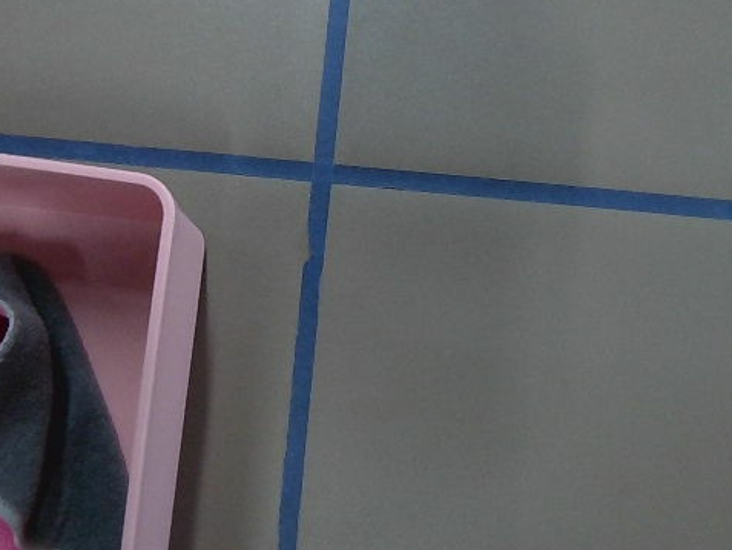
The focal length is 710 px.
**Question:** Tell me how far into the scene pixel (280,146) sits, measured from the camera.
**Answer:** I'd estimate 36.0 centimetres.

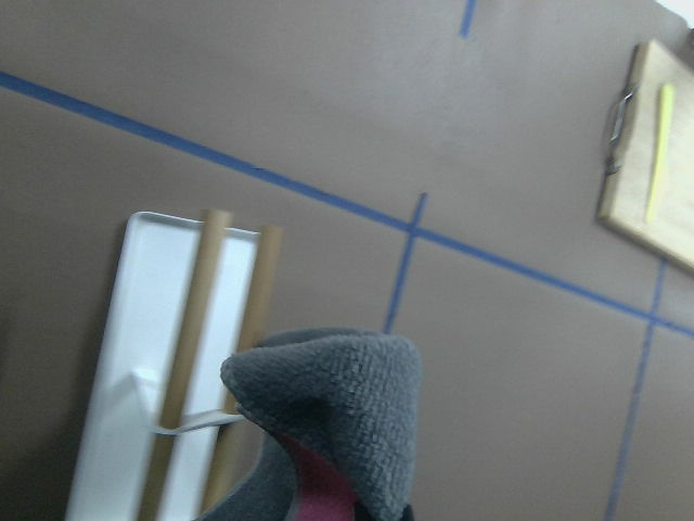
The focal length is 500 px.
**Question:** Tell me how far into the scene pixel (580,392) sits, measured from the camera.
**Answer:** I'd estimate 59.0 centimetres.

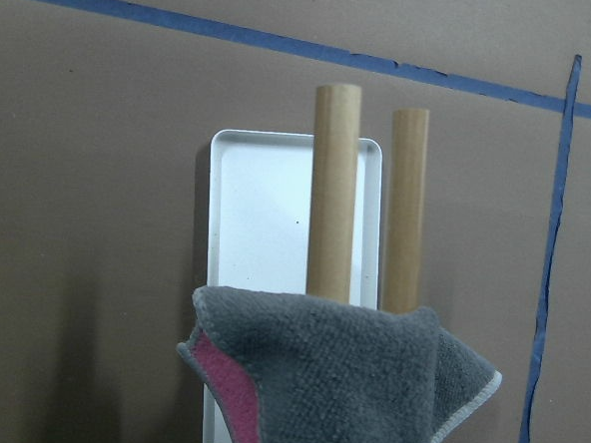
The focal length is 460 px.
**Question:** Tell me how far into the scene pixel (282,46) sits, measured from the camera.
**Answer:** I'd estimate 28.4 centimetres.

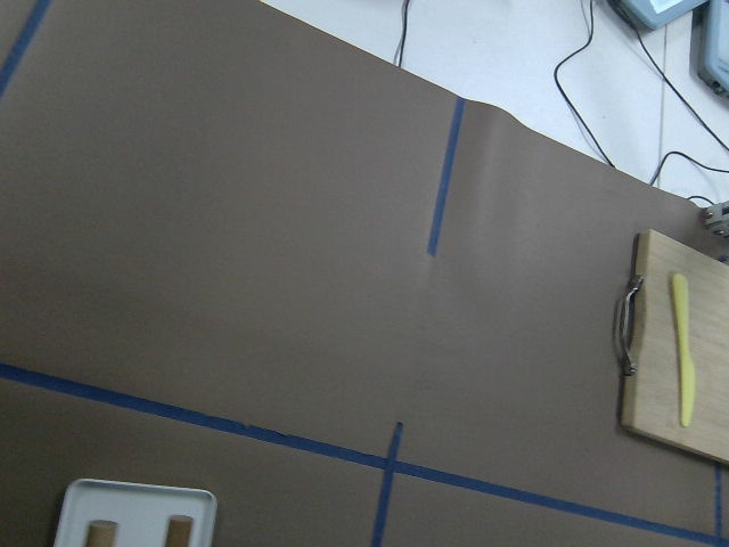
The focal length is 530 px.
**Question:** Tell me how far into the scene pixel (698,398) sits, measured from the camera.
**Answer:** I'd estimate 59.6 centimetres.

